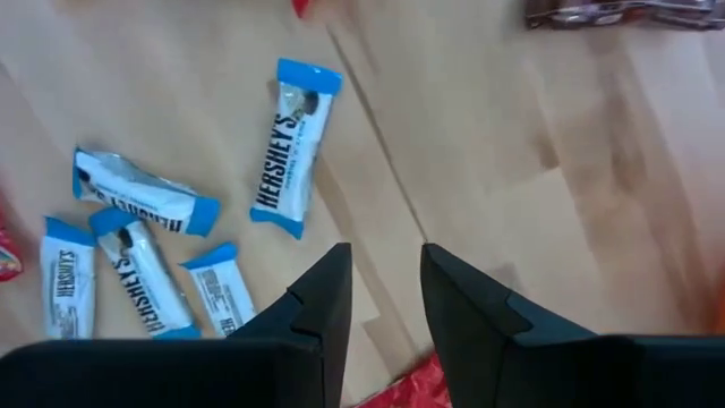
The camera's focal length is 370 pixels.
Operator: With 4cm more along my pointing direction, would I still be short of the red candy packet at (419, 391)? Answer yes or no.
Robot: yes
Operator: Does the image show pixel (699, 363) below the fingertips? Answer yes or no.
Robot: yes
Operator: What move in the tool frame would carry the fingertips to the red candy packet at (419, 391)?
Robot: 1.0in right, 5.4in down, 3.1in forward
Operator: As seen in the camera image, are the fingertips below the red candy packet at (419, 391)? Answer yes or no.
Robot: no
